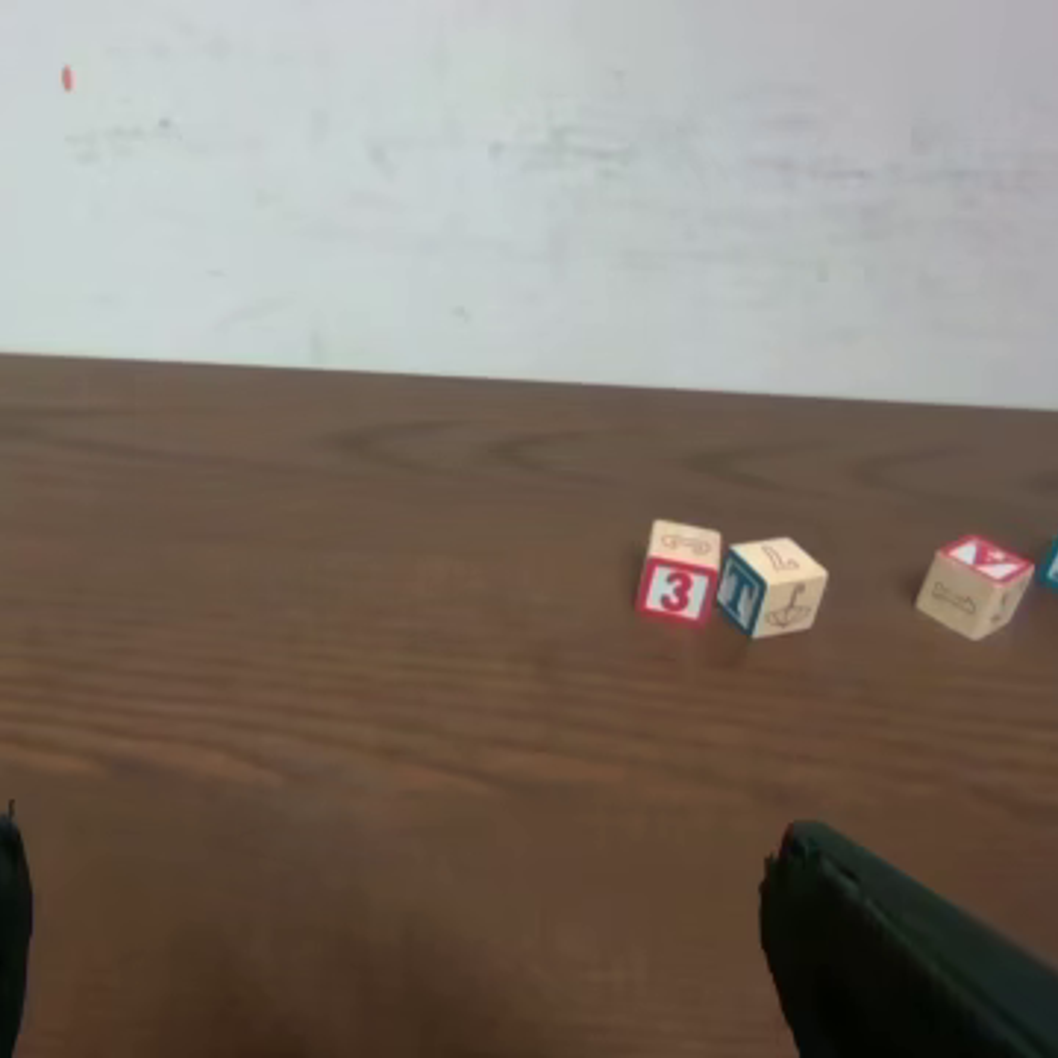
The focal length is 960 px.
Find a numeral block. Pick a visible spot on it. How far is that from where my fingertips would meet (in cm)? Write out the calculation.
Where the fingertips would meet: pixel (391, 868), depth ≈ 9.5 cm
Numeral block: pixel (977, 577), depth ≈ 39.6 cm
Forward = object depth − fingertip depth = 39.6 − 9.5 = 30.1 cm
Right of the fingertips ≈ 24.1 cm
Down from the fingertips ≈ -1.4 cm
Straight-line distance = √(forward² + right² + down²) = √(30.1² + 24.1² + (-1.4)²) = 38.6 cm
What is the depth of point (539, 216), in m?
0.558
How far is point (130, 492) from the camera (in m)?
0.482
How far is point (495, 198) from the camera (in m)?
0.553
